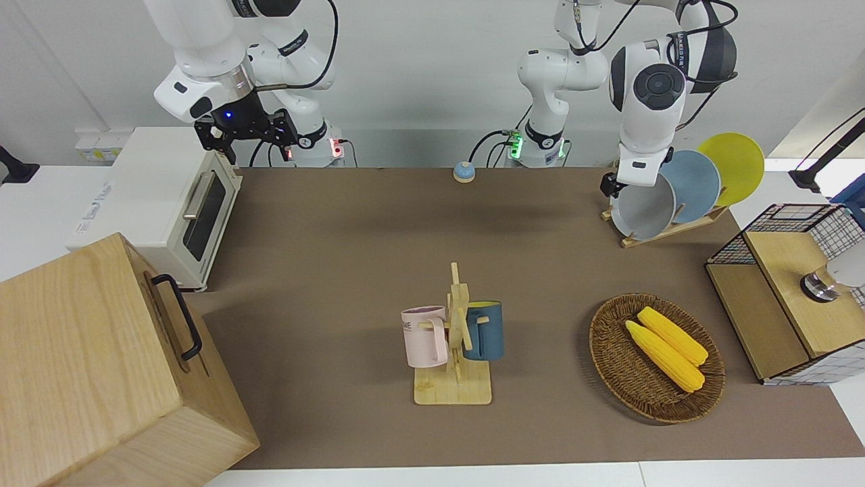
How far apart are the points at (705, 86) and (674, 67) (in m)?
0.10
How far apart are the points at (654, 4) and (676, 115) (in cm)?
28.5
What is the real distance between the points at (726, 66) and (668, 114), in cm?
13.2
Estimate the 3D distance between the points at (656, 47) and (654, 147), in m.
0.16
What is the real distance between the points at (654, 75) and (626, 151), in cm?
15.2
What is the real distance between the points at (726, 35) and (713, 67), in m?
0.05
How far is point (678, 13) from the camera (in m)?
0.73
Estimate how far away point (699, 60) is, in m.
0.65
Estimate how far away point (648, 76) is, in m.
0.63
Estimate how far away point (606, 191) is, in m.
0.89
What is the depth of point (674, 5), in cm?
73.9
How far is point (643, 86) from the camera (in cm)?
62.6
